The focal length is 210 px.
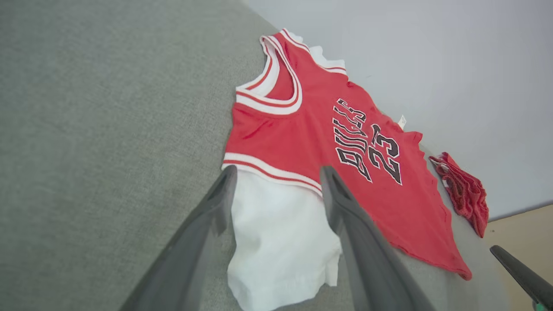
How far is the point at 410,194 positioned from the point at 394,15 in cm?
42.9

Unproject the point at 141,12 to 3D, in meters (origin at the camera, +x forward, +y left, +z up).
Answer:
(0.193, 0.126, 0.127)

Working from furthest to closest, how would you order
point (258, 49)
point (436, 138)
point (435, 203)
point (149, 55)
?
point (436, 138), point (435, 203), point (258, 49), point (149, 55)

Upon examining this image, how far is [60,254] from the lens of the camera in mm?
104

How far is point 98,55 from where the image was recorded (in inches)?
5.91

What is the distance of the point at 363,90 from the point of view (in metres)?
0.404

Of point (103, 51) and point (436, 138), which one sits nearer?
point (103, 51)

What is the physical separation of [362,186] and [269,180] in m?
0.135

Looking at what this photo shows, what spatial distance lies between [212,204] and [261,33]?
29.7 cm

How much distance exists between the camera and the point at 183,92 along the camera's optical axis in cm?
17.5

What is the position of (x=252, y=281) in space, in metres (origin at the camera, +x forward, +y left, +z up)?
(0.137, 0.015, -0.089)

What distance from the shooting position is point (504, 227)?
44.92 inches

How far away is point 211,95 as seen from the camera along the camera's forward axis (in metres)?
0.189

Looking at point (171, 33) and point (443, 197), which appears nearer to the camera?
point (171, 33)

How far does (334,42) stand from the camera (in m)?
0.545

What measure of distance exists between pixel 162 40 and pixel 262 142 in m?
0.129

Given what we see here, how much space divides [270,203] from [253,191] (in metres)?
0.016

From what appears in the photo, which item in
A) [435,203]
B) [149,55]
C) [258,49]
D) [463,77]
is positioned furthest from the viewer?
[463,77]

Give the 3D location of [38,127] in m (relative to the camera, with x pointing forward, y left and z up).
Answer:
(0.116, 0.138, 0.012)

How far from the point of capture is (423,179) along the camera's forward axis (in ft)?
1.226

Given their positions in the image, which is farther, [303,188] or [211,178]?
[303,188]

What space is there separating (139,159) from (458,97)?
2.721 feet

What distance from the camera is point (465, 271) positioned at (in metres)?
0.287
